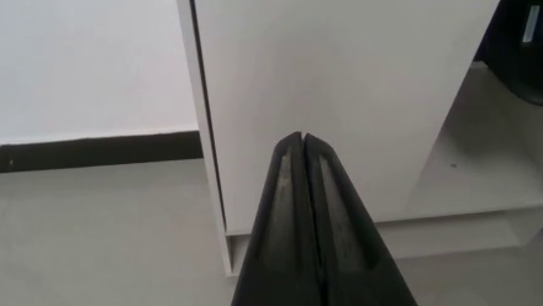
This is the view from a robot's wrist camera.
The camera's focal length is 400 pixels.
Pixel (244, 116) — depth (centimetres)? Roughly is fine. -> 35
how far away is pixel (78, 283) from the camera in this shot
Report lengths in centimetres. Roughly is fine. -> 59
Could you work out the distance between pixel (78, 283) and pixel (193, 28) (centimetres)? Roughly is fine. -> 47
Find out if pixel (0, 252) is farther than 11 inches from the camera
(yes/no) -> Yes
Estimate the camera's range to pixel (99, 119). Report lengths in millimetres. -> 644
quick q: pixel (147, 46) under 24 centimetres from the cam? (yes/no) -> No
